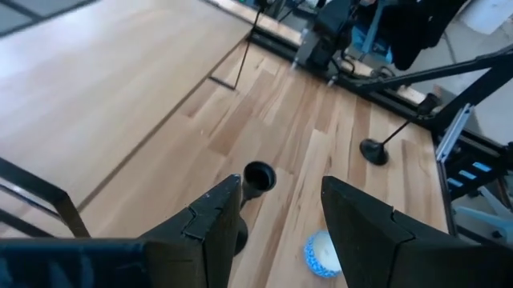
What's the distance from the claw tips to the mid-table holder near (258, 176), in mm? 146 millimeters
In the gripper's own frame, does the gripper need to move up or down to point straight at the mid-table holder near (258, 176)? down
